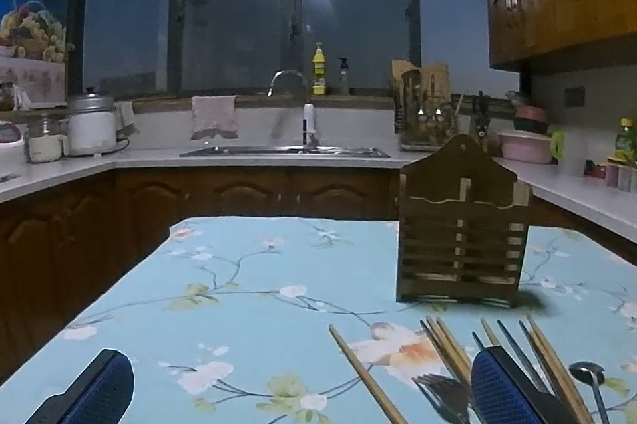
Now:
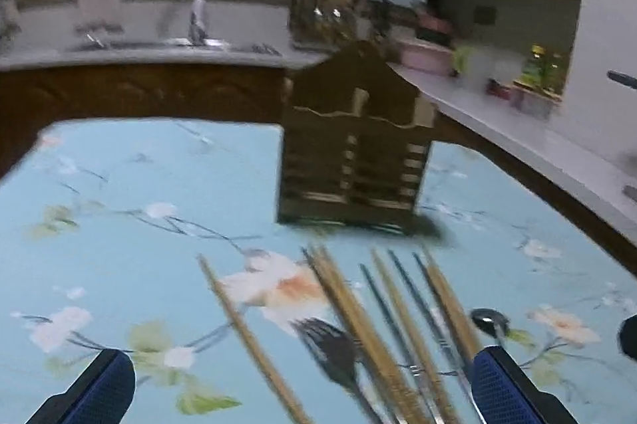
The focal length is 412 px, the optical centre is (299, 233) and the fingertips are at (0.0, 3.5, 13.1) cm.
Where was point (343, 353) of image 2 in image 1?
[457, 400]
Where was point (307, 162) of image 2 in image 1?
[422, 246]
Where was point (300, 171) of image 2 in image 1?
[417, 254]
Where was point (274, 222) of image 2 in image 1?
[396, 301]
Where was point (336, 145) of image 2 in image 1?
[447, 229]
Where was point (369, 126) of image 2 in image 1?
[475, 210]
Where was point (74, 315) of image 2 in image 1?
[218, 367]
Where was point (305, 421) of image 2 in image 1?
out of view
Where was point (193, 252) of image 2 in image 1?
[324, 324]
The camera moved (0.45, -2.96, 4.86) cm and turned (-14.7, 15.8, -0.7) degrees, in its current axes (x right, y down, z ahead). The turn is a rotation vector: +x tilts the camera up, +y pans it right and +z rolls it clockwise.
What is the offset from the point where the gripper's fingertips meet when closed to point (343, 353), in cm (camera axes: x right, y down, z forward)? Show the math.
Same point in image 1: (457, 400)
Lens distortion: too large to triangulate
Estimated depth ≈ 25.4 cm
Right of the camera ≈ 2.8 cm
Down from the camera ≈ 7.7 cm
From the fingertips = (right, down, depth) − fingertips = (2.8, 7.7, 25.4) − (0.0, 3.5, 13.1) = (2.8, 4.2, 12.3) cm
Would closing now pinch that exact spot? no
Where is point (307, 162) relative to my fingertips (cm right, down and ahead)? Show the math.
Same point in image 1: (422, 246)
Lens distortion: small
Without the rotation = (422, 246) rotated by (14.7, -15.8, 0.7) degrees = (306, 141)
Shift in y = 141 − 162 = -21 px
Pixels from centre = 141 − 233 = -92 px
Depth = (focal length × move down − pixels from centre × move ahead) ÷ shift = (412 × (-2.96) − (-92) × 4.86) ÷ (-21) = (-1219.52 − (-447.12)) ÷ (-21) = -772.4 ÷ (-21) = 36.8 cm
Right of the camera = (x − centre x) × depth ÷ focal length = (307 − 299) × 36.8 ÷ 412 = 0.7 cm
Down from the camera = (y − centre y) × depth ÷ focal length = (162 − 233) × 36.8 ÷ 412 = -6.3 cm
From the fingertips = (right, down, depth) − fingertips = (0.7, -6.3, 36.8) − (0.0, 3.5, 13.1) = (0.7, -9.8, 23.7) cm
Would closing now pinch that exact spot? no
